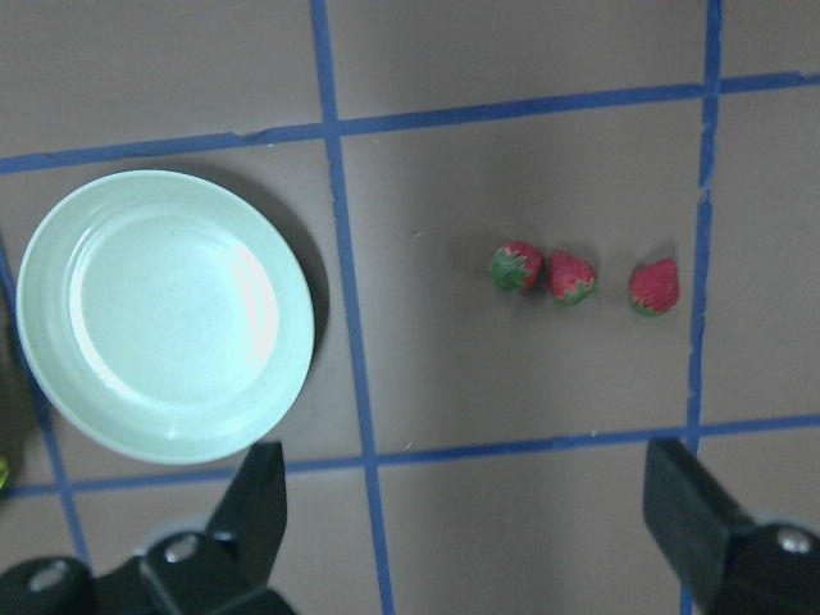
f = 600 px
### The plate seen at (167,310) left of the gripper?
yes

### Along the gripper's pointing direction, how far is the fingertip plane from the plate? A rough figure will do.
Still 0.25 m.

